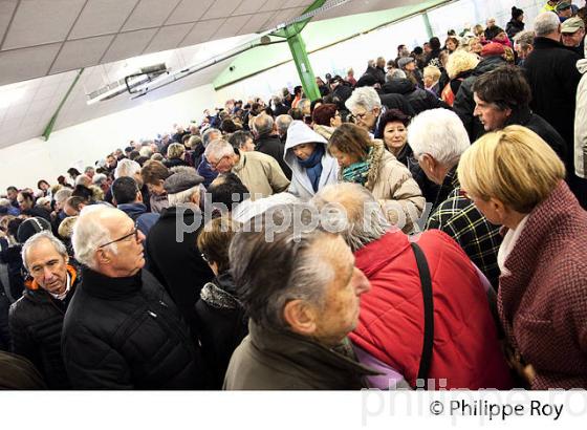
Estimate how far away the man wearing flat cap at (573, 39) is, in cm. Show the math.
Edge pixels: (576, 15), (579, 58)
True size ≈ 37.9 cm
Size in pixels = √((579 - 576)² + (58 - 15)²) = 43 px
Focal length ≈ 400 px
Distance = focal length × true size / size in pixels = 400 × 37.9 / 43 = 352.6 cm
